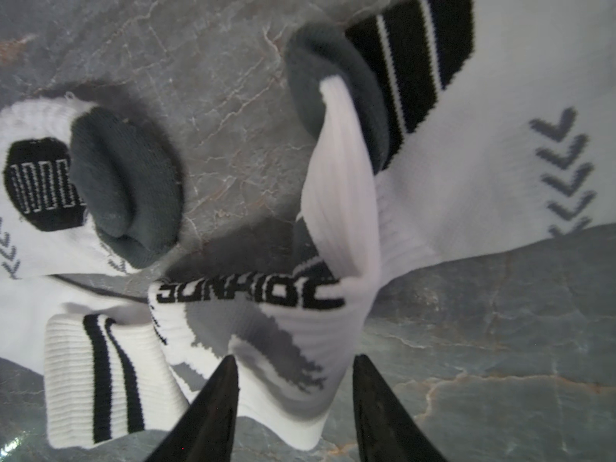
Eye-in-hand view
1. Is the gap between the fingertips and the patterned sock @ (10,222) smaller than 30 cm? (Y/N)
Y.
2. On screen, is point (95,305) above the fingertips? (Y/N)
Y.
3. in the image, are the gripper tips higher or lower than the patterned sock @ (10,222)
Lower.
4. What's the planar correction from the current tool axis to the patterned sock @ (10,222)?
Left by 16.6 cm, up by 2.2 cm.
